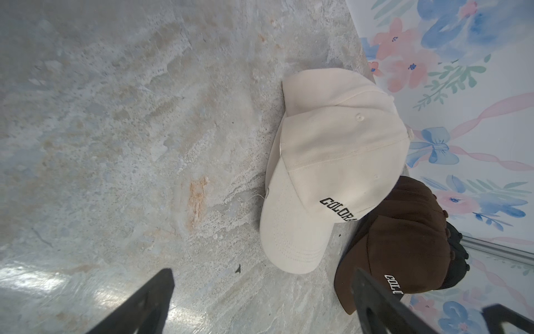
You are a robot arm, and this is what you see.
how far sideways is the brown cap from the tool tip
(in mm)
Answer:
right 261 mm
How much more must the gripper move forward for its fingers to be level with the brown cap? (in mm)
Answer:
about 188 mm
